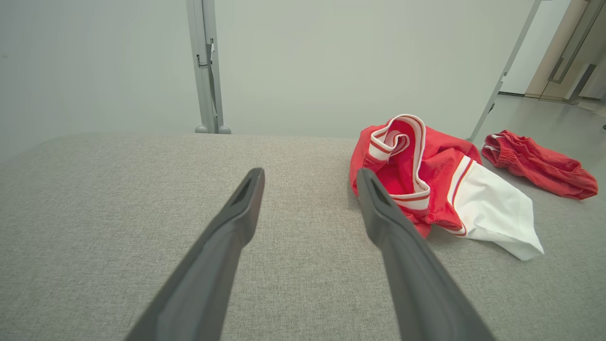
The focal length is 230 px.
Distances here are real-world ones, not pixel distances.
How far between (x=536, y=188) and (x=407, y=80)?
1.556 feet

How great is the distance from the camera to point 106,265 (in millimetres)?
189

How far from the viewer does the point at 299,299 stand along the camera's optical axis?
0.608ft

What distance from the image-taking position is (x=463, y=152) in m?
0.297

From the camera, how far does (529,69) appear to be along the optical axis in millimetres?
2713

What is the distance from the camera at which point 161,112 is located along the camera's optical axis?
67.0 centimetres

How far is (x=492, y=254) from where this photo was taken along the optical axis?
23.9 cm

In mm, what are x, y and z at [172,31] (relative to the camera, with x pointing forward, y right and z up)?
(567, -326, 332)

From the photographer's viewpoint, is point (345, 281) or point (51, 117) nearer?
point (345, 281)

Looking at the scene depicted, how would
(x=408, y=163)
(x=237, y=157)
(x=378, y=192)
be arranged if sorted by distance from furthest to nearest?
(x=237, y=157) > (x=408, y=163) > (x=378, y=192)

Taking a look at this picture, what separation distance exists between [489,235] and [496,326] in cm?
9.1

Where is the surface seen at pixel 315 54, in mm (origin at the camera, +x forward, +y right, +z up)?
(651, 37, 308)

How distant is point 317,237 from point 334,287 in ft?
0.165

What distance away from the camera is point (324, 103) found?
2.402 feet

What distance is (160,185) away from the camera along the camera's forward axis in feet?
0.903

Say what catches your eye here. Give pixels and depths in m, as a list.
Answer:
- garment (426, 170): 0.245 m

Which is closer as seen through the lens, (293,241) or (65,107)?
(293,241)

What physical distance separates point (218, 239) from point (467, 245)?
0.277 meters
